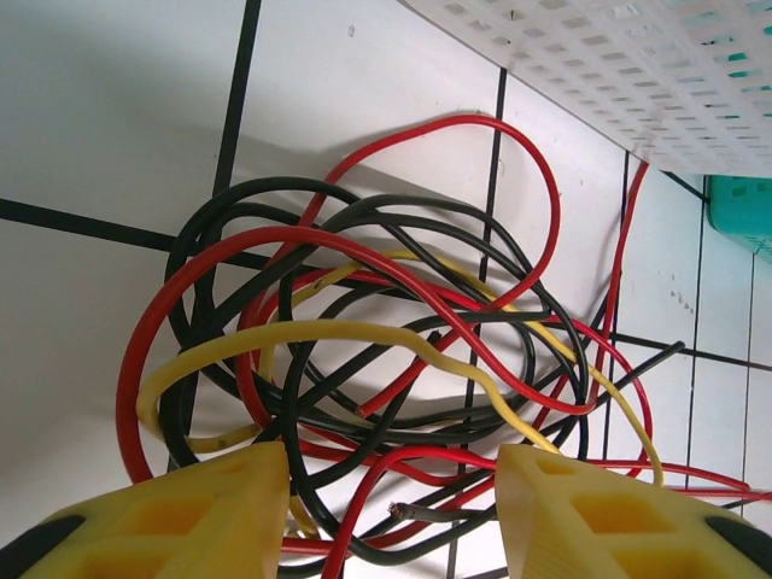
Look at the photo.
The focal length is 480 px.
Query: Quick one: down or up in the image to get the gripper clear of the white basket seen at 668,77?
Result: Down.
Query: When the teal basket seen at 741,199 is the comparison point, does the white basket seen at 668,77 sit closer to the camera or farther from it?
Result: Closer.
Query: As seen in the picture, which way should the gripper move horizontally to close the gap between itself and the teal basket seen at 741,199?
Result: Right.
Query: On screen, is the teal basket seen at 741,199 positioned down or up compared with the white basket seen at 668,77?
Result: Down.
Query: Are my jaws positioned on the left of the white basket seen at 668,77?
Result: Yes.
